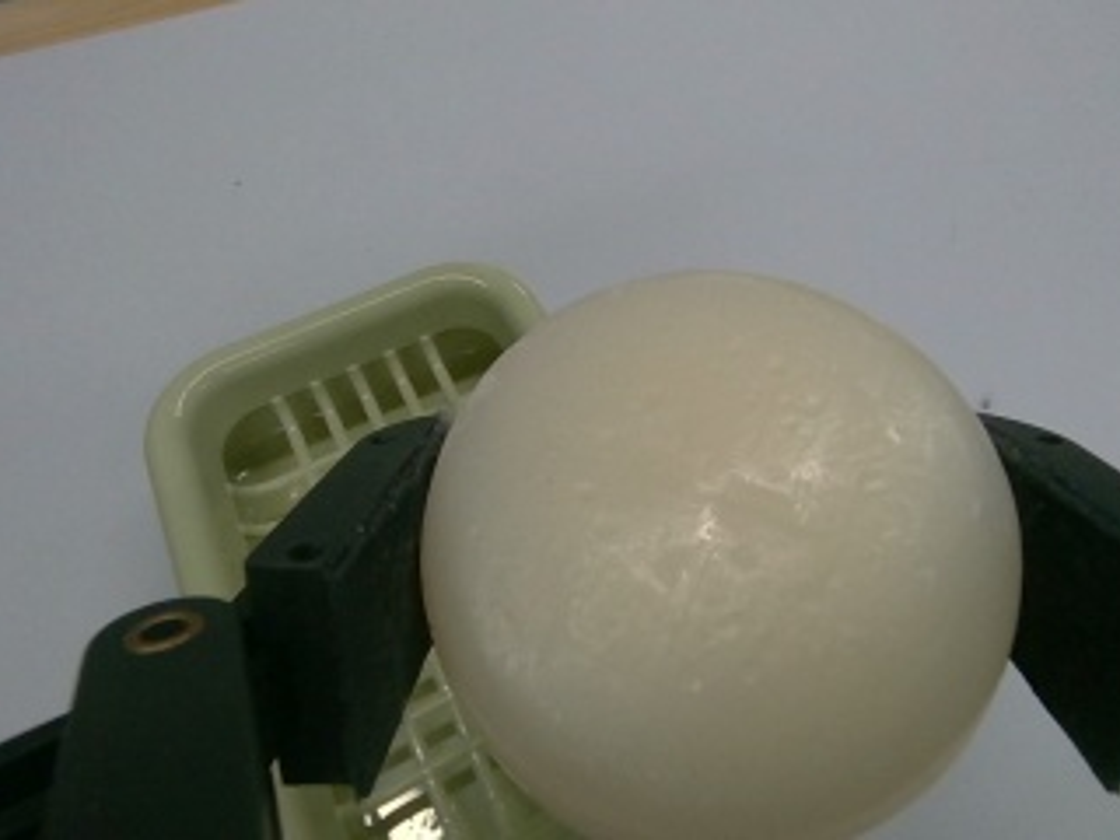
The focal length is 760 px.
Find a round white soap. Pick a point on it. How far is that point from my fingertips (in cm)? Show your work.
Where the fingertips would meet: at (691, 470), depth ≈ 11.4 cm
Round white soap: at (722, 544), depth ≈ 7.0 cm
Forward = object depth - fingertip depth = 7.0 - 11.4 = -4.4 cm
Right of the fingertips ≈ -0.1 cm
Down from the fingertips ≈ 0.4 cm
Straight-line distance = sqrt(forward^2 + right^2 + down^2) = sqrt((-4.4)^2 + (-0.1)^2 + 0.4^2) = 4.4 cm
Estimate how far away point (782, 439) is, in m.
0.074
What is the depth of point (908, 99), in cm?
25.2
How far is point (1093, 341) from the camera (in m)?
0.206
